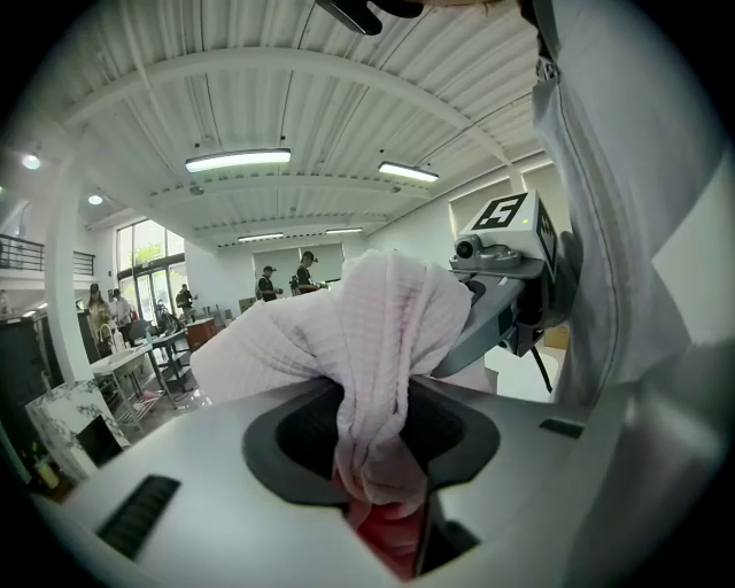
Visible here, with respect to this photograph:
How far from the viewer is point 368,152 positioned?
2154mm

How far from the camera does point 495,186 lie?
274.6cm

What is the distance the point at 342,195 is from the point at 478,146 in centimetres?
277.9

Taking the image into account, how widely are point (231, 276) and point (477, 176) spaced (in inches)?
263.40

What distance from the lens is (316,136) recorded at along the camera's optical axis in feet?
5.420

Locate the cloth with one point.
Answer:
(373,378)

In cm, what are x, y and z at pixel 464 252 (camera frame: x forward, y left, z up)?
(15.7, -9.6, 4.2)

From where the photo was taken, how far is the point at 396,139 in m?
1.931

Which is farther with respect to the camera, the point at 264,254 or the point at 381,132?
the point at 264,254

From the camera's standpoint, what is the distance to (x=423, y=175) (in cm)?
244.2

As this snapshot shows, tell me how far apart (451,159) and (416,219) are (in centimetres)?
224.2

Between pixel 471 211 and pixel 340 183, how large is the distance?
2.873 meters

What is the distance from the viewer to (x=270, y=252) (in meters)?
4.502

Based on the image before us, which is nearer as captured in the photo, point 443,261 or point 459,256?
point 459,256

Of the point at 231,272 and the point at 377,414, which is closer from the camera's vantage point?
the point at 377,414

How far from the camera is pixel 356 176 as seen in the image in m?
2.794

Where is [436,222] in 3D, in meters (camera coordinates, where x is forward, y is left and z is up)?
(4.129, -1.786, 1.861)

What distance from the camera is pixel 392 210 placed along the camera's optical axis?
16.213 feet
